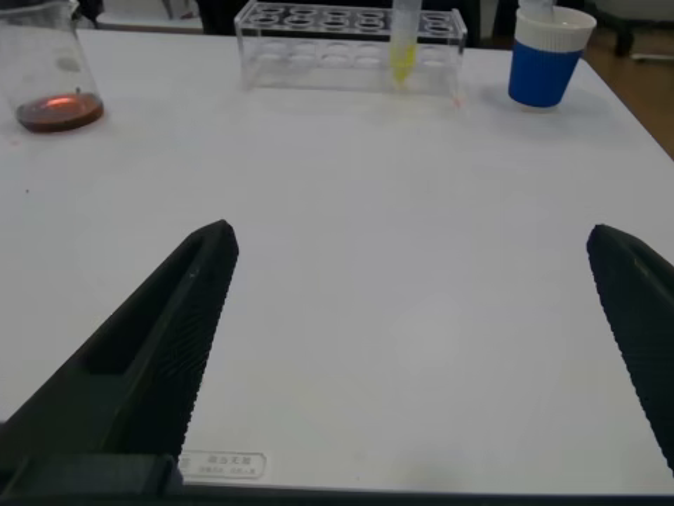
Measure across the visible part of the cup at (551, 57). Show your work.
Actual span ≈ 6.5 cm
Edge pixels: (512, 53), (578, 60)
Apparent span = √((578 − 512)² + (60 − 53)²) = 66 px
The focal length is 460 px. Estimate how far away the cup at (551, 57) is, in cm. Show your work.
Distance from the camera = focal length × actual span / apparent span = 460 × 6.5 / 66 = 45.3 cm
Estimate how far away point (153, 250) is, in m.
0.316
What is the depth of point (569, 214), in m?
0.367
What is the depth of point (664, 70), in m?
2.596
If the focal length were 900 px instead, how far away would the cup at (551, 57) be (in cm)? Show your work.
Distance from the camera = focal length × actual span / apparent span = 900 × 6.5 / 66 = 88.6 cm
